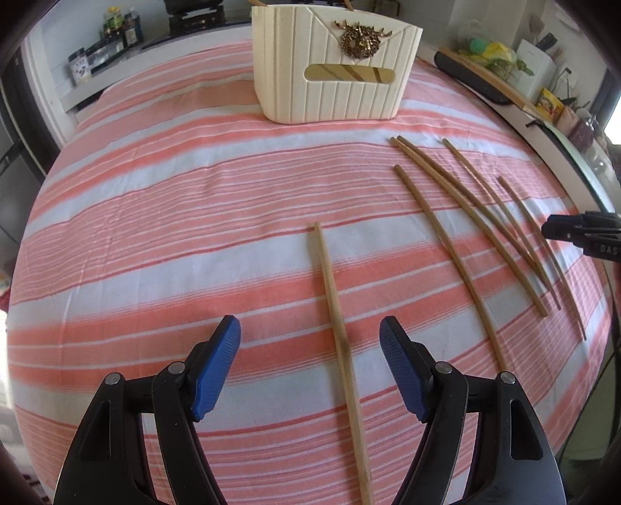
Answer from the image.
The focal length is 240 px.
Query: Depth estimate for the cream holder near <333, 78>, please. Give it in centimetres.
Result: It's 17.7 centimetres away.
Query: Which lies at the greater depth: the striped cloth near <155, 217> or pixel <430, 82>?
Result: Pixel <430, 82> is the more distant one.
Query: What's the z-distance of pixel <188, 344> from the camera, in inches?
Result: The camera is 4.5 inches from pixel <188, 344>.
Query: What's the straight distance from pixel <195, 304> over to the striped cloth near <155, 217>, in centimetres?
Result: 8.0 centimetres
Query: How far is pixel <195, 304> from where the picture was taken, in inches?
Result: The camera is 5.0 inches from pixel <195, 304>.
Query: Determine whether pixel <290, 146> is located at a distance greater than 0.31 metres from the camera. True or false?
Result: false
